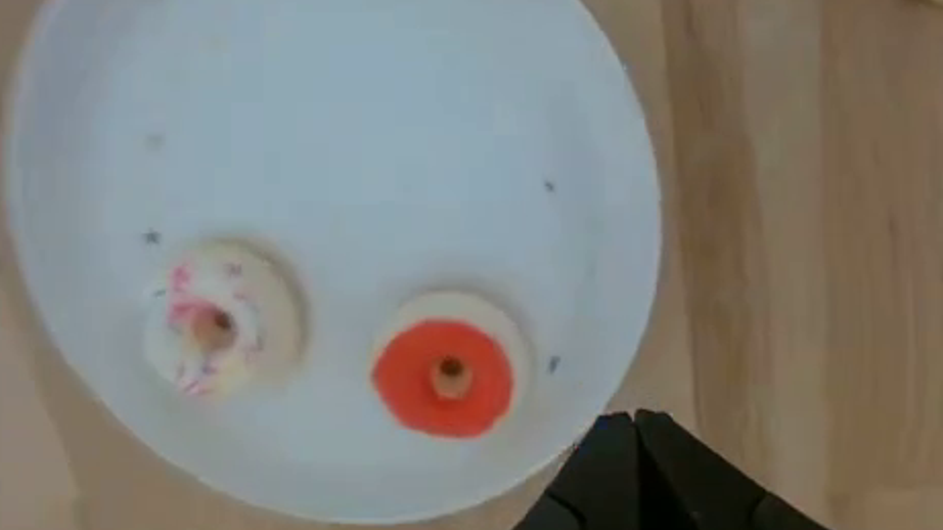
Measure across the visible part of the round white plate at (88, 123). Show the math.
Real size ≈ 19.6 cm
Edge pixels: (11, 231), (661, 231)
Apparent size = 661 − 11 = 650 px
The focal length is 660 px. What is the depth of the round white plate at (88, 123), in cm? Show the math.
Distance from the camera = focal length × real size / apparent size = 660 × 19.6 / 650 = 19.9 cm
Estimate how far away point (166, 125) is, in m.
0.206
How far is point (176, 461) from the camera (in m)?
0.215
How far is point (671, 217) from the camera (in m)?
0.215
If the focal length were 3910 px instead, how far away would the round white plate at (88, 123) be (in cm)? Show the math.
Distance from the camera = focal length × real size / apparent size = 3910 × 19.6 / 650 = 117.9 cm
